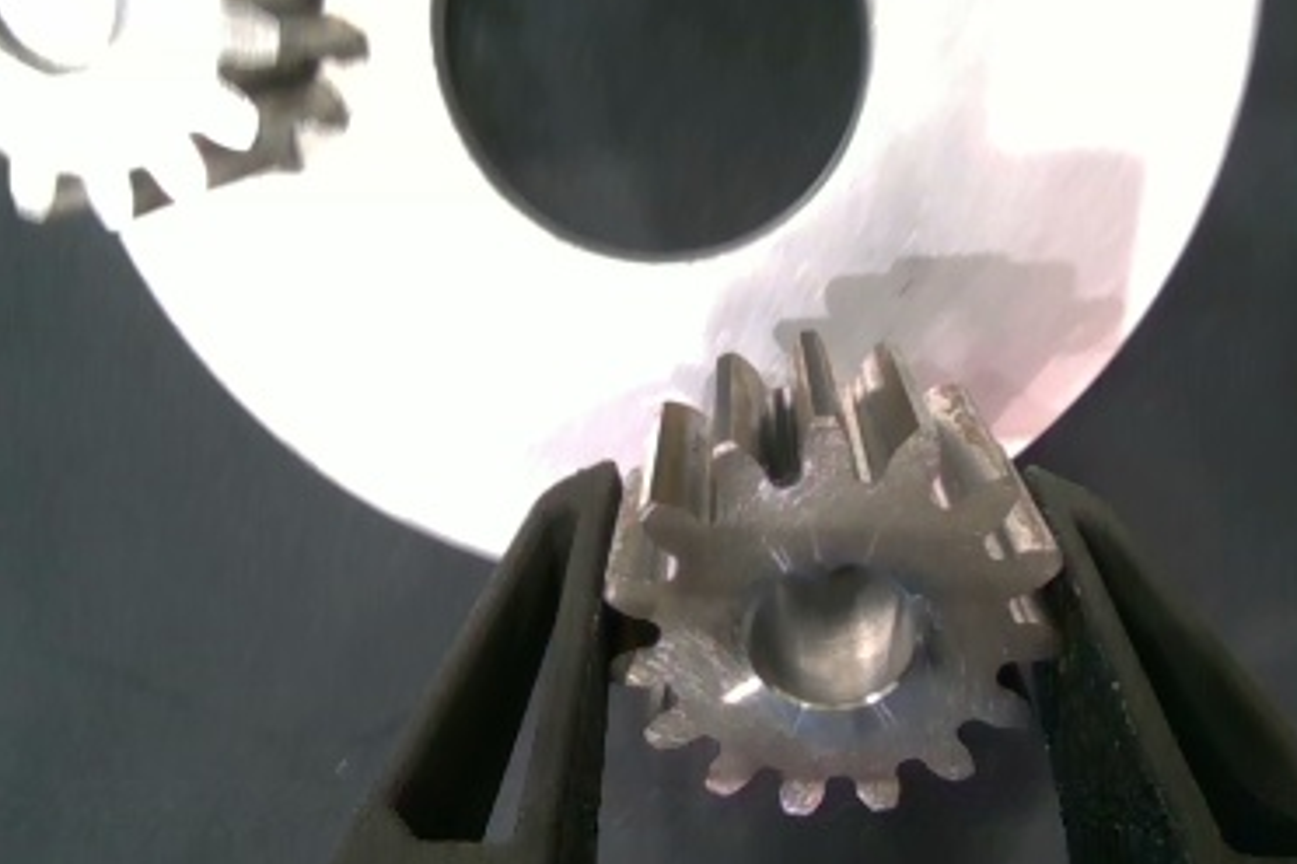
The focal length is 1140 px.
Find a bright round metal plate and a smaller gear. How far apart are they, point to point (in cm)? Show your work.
Bright round metal plate: pixel (1005, 229), depth ≈ 14.1 cm
Smaller gear: pixel (823, 627), depth ≈ 10.9 cm
Offset across the image ≈ 5.4 cm
Depth offset = 14.1 - 10.9 = 3.2 cm
Straight-line distance = √(offset across the image² + depth offset²) = √(5.4² + 3.2²) = 6.3 cm
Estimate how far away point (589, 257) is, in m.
0.142
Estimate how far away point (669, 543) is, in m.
0.099
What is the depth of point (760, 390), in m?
0.117
